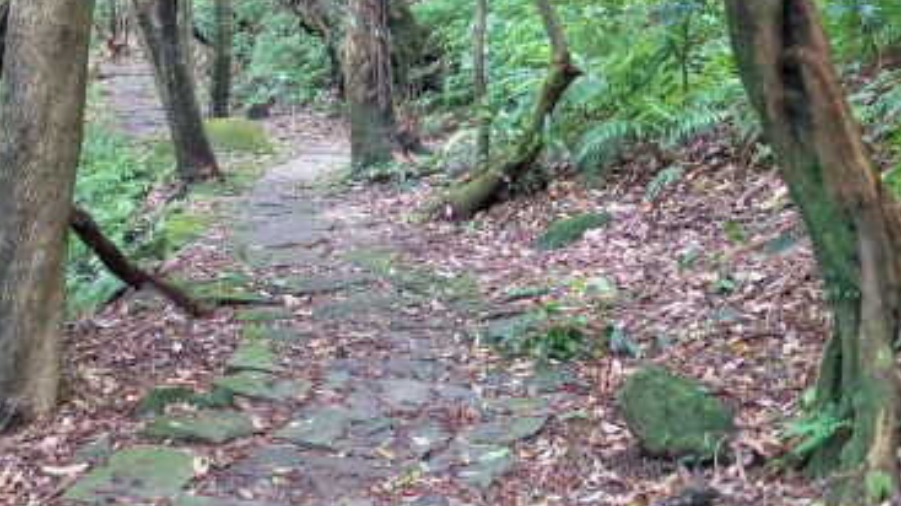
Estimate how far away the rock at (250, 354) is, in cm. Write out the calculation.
Edge pixels: (227, 362), (280, 366)
Physical size ≈ 27.9 cm
Apparent size = √((280 − 227)² + (366 − 362)²) = 53 px
Focal length ≈ 1150 px
Depth = focal length × physical size / apparent size = 1150 × 27.9 / 53 = 605.4 cm
